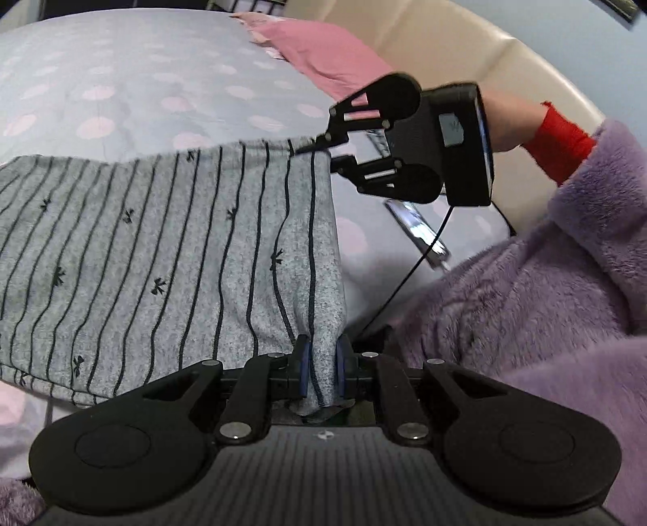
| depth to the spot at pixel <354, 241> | 451 mm |
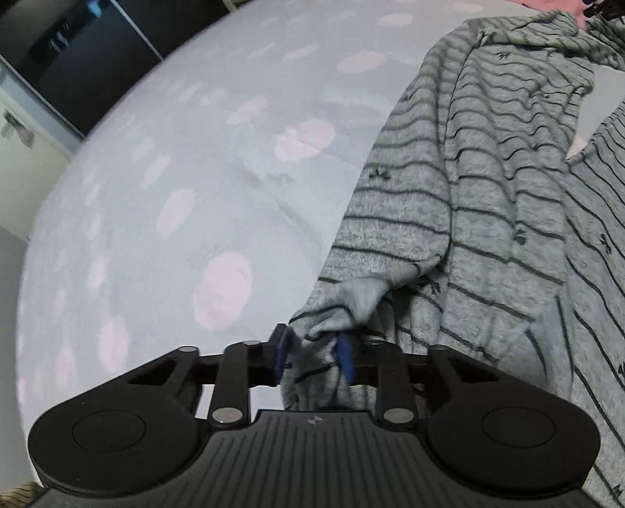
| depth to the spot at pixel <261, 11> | 710 mm |
